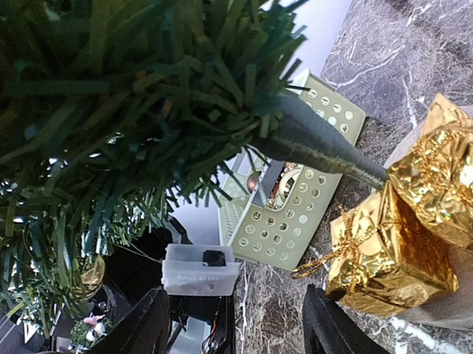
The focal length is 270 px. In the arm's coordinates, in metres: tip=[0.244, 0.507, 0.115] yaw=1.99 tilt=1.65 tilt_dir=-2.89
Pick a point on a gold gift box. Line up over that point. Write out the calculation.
Gold gift box: at (390, 267)
Spot straight below the gripper: (408, 342)
Offset right in the image: about 0.047 m (measured in the arm's xy plane; from this camera angle, the point appears left of the landing spot)
Offset up in the image: about -0.025 m (measured in the arm's xy plane; from this camera angle, the point appears above the landing spot)
Image right, in the arm's axes = (cos(yaw), sin(yaw)) = (cos(1.99), sin(1.99)) = (-0.407, 0.913)
Image up, in the arm's axes = (-sin(yaw), cos(yaw)) = (-0.913, -0.407)
Move = offset right * image right + offset up * image up = 0.047 * (-0.407, 0.913) + (-0.025) * (-0.913, -0.407) = (0.004, 0.053) m
Goal = tip + move = (0.244, 0.507) + (0.004, 0.053) = (0.248, 0.560) m
Length of the move = sqrt(0.004^2 + 0.053^2) = 0.053 m
Already lined up (within 0.02 m)? 0.053 >= 0.02, so no
